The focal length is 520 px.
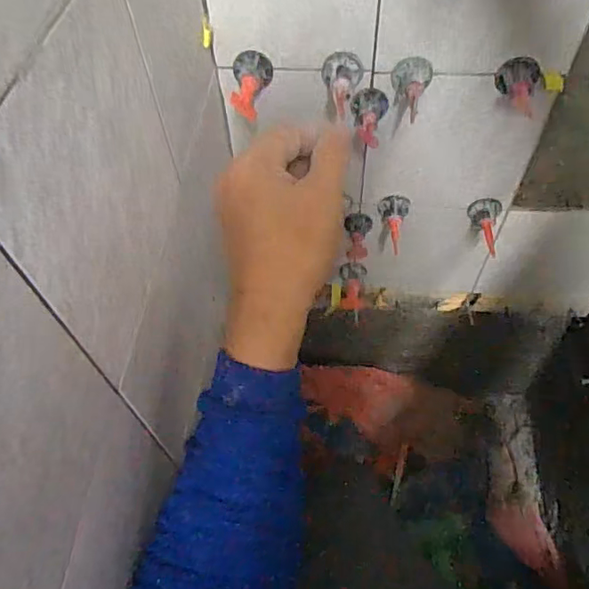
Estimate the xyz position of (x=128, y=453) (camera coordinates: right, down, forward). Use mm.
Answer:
(-92, 88, 290)

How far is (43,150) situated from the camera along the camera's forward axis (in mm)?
192

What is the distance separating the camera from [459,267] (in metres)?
0.636

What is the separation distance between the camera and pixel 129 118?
0.265 metres

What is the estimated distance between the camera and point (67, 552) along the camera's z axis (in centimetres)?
22.7

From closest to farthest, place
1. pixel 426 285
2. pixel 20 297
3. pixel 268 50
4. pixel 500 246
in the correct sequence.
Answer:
pixel 20 297
pixel 268 50
pixel 500 246
pixel 426 285

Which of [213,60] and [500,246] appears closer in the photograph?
[213,60]

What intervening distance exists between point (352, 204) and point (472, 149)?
126 mm

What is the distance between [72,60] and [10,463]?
0.156 m

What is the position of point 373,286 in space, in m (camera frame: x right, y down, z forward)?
(0.103, -0.011, 0.684)

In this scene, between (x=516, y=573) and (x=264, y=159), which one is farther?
(x=516, y=573)

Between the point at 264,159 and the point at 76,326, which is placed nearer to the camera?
the point at 76,326

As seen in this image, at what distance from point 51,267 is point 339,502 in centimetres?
78.8

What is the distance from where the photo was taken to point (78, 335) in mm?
228

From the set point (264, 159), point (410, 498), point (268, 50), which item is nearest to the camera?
point (264, 159)

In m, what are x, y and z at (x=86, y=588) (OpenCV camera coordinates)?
(-0.099, 0.141, 0.249)

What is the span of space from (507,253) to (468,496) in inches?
19.49

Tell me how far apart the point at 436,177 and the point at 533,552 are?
2.124 ft

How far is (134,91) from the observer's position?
0.880 feet

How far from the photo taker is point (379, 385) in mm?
939

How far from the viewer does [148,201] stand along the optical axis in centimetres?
29.3

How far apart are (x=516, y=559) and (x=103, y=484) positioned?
787mm

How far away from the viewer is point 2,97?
6.61 inches
